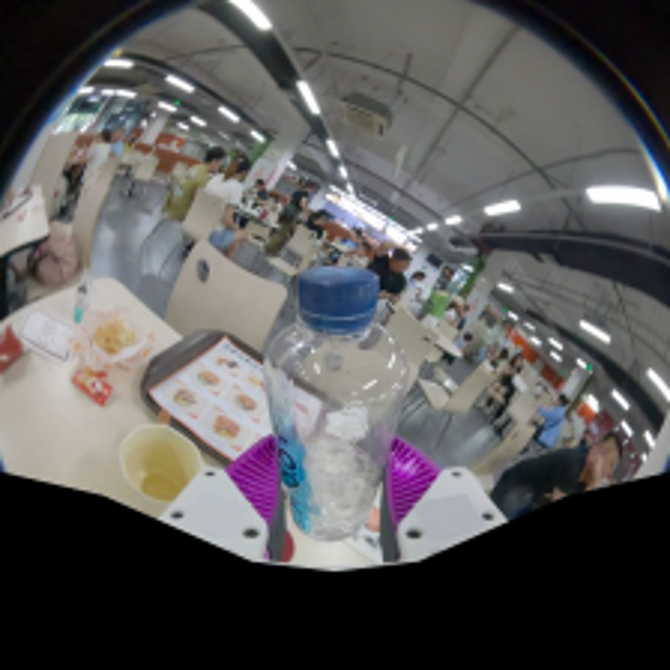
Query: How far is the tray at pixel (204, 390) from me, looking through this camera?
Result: 0.41 m.
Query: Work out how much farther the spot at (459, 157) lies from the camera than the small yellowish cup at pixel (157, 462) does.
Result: 3.01 m.
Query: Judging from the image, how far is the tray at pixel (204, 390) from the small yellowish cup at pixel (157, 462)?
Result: 0.20 m.
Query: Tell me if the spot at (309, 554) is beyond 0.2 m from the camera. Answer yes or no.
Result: Yes.
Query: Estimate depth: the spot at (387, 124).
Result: 2.93 m.
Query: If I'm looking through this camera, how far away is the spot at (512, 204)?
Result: 2.63 m.
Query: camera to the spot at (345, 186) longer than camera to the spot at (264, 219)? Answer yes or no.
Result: Yes.
